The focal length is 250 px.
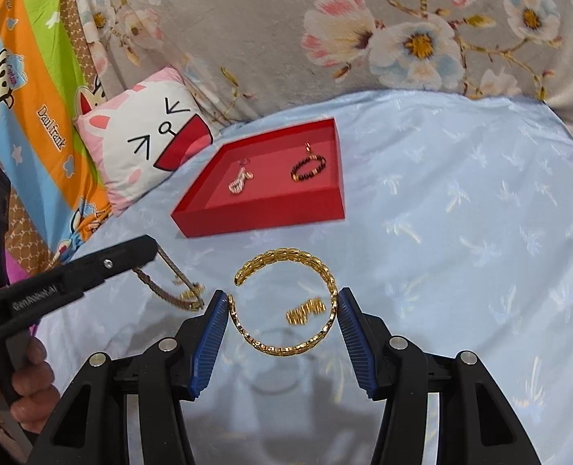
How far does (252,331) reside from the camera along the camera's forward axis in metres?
0.22

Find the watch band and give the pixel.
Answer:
(168, 292)

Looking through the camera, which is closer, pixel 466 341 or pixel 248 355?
pixel 466 341

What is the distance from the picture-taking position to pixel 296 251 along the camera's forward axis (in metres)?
0.14

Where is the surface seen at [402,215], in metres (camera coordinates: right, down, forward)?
(0.137, -0.020, 0.275)

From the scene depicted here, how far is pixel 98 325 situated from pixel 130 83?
74.5 cm

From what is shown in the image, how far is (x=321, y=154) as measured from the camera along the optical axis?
43.4 centimetres

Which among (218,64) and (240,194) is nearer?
(240,194)

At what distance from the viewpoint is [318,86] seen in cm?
54.2

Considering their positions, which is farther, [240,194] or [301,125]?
[301,125]

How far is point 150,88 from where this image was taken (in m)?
0.55

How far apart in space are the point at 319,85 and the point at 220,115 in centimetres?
32.5

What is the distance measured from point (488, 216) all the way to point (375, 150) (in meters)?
0.22

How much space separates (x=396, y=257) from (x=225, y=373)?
200 millimetres

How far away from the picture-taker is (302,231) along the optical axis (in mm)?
306

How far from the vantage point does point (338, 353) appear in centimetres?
18.5

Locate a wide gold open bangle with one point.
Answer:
[286,350]

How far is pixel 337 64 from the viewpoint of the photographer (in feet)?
1.56

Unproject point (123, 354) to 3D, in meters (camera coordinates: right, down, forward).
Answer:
(-0.203, 0.152, 0.236)
